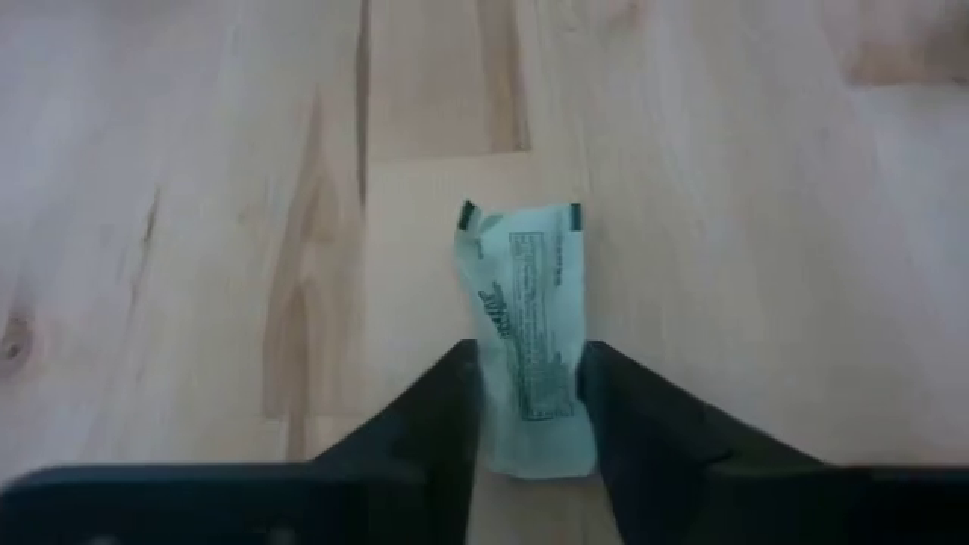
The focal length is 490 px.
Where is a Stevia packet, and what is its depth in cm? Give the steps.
Position in the image: (529, 341)
Edge pixels: (517, 211), (534, 478)
Apparent size = √((534 - 517)² + (478 - 211)²) = 268 px
True size ≈ 5.0 cm
Distance = focal length · true size / apparent size = 490 · 5.0 / 268 = 9.1 cm
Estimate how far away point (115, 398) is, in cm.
10.0
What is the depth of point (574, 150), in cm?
11.3
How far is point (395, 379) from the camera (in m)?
0.099
